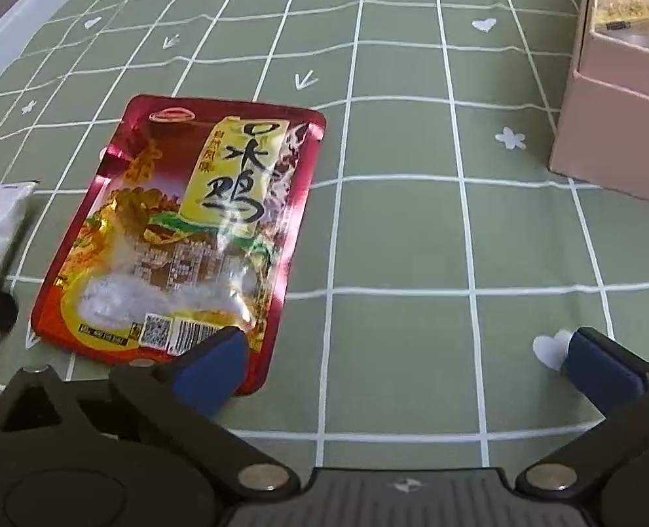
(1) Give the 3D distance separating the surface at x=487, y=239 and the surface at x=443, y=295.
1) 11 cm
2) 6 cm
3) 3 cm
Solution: 3) 3 cm
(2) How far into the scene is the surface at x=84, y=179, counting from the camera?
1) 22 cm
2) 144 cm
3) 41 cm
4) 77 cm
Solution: 1) 22 cm
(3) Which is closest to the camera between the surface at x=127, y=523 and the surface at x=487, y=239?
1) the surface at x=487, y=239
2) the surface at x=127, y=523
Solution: 2) the surface at x=127, y=523
